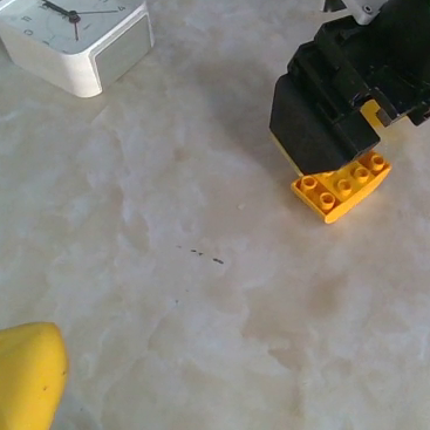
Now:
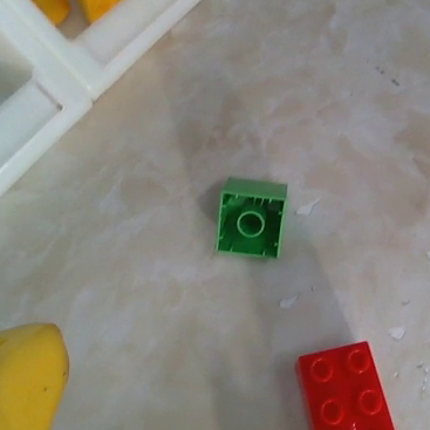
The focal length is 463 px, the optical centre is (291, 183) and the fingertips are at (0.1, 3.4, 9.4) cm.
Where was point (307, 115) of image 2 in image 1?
[137, 354]
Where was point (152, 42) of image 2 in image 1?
out of view
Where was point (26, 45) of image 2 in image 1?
out of view
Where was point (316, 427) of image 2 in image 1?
out of view
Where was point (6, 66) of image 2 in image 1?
out of view
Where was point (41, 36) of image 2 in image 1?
out of view
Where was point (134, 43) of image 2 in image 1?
out of view
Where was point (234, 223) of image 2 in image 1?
out of view
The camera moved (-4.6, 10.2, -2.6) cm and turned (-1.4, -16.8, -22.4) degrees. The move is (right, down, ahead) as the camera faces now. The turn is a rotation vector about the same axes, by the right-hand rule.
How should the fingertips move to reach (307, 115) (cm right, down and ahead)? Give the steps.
Same point in image 1: (137, 354)
Lens distortion: small
Corrected for the turn = (137, 354) rotated by (1.4, 16.8, 22.4) degrees = (229, 289)
Disparity in y = 289 − 115 = 174 px
Pixels from centre = 289 − 183 = 106 px
Depth = (focal length × move down − pixels from centre × move ahead) / disparity = (463 × 10.2 − 106 × (-2.6)) / 174 = (4722.6 − (-275.6)) / 174 = 4998.2 / 174 = 28.7 cm
Right of the camera = (x − centre x) × depth / focal length = (307 − 291) × 28.7 / 463 = 1.0 cm
Down from the camera = (y − centre y) × depth / focal length = (115 − 183) × 28.7 / 463 = -4.2 cm
Offset = (right, down, depth) − fingertips = (1.0, -4.2, 28.7) − (0.1, 3.4, 9.4) = (0.9, -7.6, 19.3) cm
Would the fingertips close on that exact spot? no
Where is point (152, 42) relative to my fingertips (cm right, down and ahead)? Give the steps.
Same point in image 1: out of view, so can't triangulate
Depth by eye ≈ 26.9 cm
Right of the camera = (x − centre x) × depth / focal length = (152 − 291) × 26.9 / 463 = -8.1 cm
Down from the camera = (y − centre y) × depth / focal length = (42 − 183) × 26.9 / 463 = -8.2 cm
Offset = (right, down, depth) − fingertips = (-8.1, -8.2, 26.9) − (0.1, 3.4, 9.4) = (-8.2, -11.6, 17.5) cm
Would the fingertips close on that exact spot? no
